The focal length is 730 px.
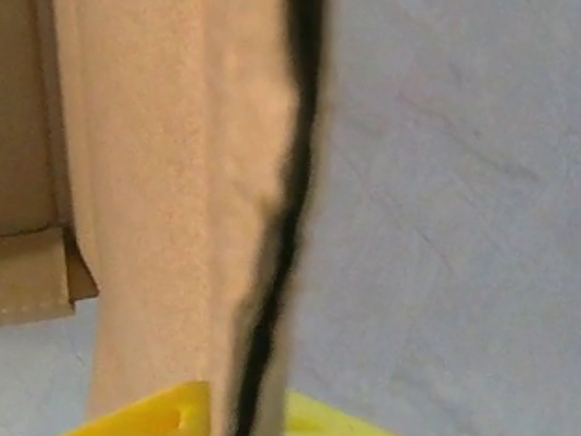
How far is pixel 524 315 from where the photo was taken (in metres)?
0.405

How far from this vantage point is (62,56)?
0.282 meters

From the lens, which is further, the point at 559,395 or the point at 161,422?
the point at 559,395

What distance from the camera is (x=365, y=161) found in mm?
359

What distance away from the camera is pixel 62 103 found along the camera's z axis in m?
0.287

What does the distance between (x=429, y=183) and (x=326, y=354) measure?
9.8 cm

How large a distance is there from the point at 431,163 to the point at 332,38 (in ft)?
0.266

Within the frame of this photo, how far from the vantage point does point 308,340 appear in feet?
1.170

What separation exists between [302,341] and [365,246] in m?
0.055

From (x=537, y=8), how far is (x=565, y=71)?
0.038 metres

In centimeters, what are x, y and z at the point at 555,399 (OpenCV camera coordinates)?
(14.1, 9.6, 41.8)

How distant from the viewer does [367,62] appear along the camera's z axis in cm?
35.4

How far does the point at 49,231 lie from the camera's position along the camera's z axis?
29.1 centimetres

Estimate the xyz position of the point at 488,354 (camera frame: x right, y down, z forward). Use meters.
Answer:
(0.101, 0.070, 0.398)

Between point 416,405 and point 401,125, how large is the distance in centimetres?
14.0

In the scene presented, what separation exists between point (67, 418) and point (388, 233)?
0.563ft

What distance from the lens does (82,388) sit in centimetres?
31.6

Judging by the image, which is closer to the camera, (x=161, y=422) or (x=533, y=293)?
(x=161, y=422)

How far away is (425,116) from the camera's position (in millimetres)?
369

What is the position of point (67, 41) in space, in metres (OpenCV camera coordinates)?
(-0.088, -0.069, 0.277)
